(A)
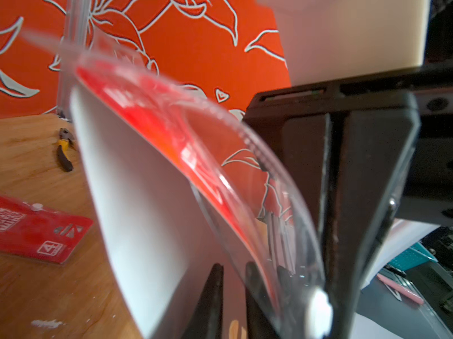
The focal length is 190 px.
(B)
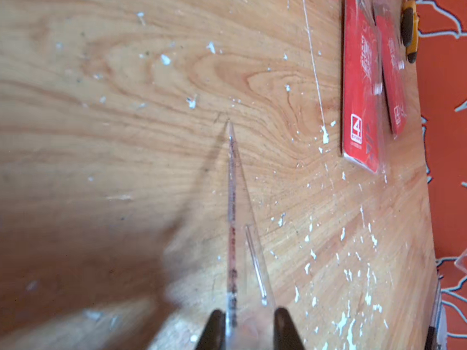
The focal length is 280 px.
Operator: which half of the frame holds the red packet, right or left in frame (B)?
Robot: right
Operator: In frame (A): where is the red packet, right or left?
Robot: left
